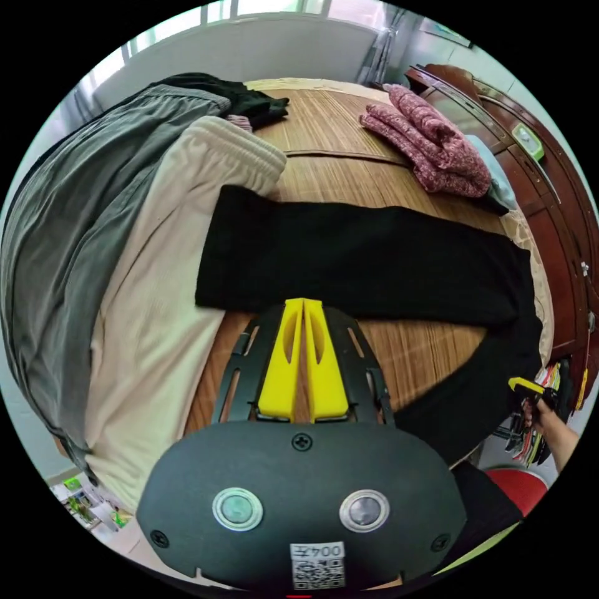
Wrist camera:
the point at [339, 262] depth value: 26 cm
the point at [229, 155] depth value: 21 cm
the point at [173, 367] depth value: 21 cm
the point at [204, 276] depth value: 22 cm
